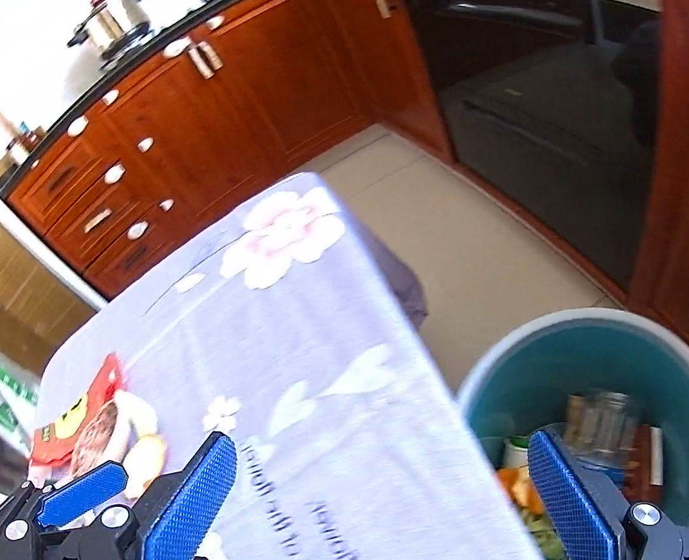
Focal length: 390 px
Query: which one closer to camera, the spot at pixel (473, 295) or the spot at pixel (535, 135)?
Result: the spot at pixel (535, 135)
Query: Report the point-to-point distance between the spot at pixel (473, 295) and the spot at pixel (519, 340).
Result: 57.6 centimetres
Query: What is the depth value of the spot at pixel (212, 410)?
Result: 32.4 centimetres
Query: Please give distance of the spot at pixel (626, 241) from the spot at pixel (212, 410).
Result: 64.4 centimetres
Query: Camera-wise, the spot at pixel (627, 345) or the spot at pixel (626, 241), which is closer?
Result: the spot at pixel (627, 345)
Query: Depth estimate for the spot at pixel (519, 340), please.
Result: 30.0 centimetres
